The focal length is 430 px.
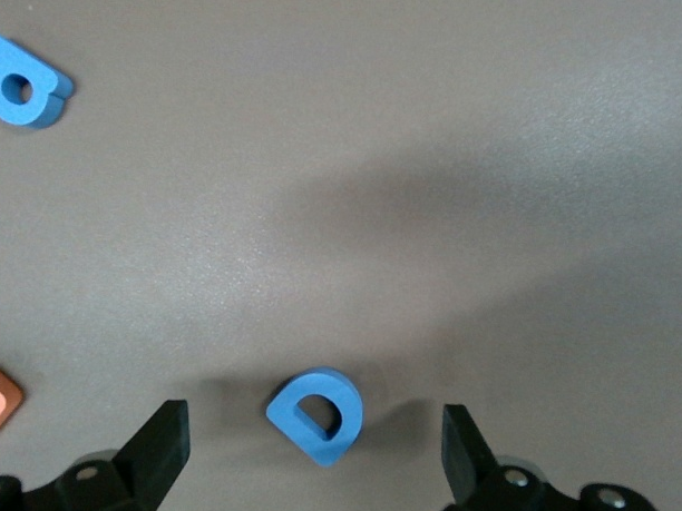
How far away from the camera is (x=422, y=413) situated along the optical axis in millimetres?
159

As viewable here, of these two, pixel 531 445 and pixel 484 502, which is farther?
pixel 531 445

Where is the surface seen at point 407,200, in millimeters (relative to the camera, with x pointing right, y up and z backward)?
(24, 20, -156)

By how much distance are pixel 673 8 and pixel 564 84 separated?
4.3 cm

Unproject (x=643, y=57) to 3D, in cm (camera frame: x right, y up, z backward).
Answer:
(10.5, 6.9, -14.9)

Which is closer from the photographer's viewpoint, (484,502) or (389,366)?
(484,502)

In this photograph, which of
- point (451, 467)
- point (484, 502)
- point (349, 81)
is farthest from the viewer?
point (349, 81)

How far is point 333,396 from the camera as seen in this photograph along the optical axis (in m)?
0.15

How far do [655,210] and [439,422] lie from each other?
4.26 inches

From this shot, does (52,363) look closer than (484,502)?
No

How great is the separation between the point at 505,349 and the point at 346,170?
8.7 centimetres

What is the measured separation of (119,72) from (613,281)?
195mm

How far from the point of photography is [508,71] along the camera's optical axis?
15.2cm

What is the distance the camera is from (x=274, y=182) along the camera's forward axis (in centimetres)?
15.8

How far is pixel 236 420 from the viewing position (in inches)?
6.40

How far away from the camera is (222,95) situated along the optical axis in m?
0.16

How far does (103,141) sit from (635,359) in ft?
0.69

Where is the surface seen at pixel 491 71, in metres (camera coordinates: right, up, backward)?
(0.053, 0.065, -0.152)

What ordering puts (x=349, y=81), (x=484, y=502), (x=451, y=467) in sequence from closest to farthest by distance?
1. (x=484, y=502)
2. (x=451, y=467)
3. (x=349, y=81)

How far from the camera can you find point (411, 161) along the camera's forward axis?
0.509 ft

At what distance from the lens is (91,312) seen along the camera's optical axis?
0.16 m

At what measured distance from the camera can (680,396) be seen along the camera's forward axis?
0.15 metres

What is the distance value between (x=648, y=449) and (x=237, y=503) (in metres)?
0.15
